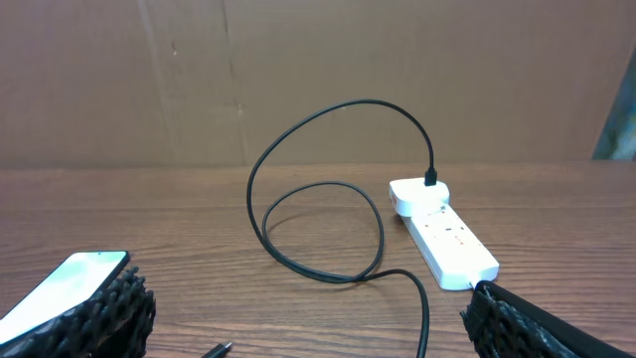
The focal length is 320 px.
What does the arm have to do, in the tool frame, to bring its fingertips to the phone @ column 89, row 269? 10.3 in to the left, 7.1 in down, 8.6 in forward
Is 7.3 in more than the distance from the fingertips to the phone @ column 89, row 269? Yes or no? no
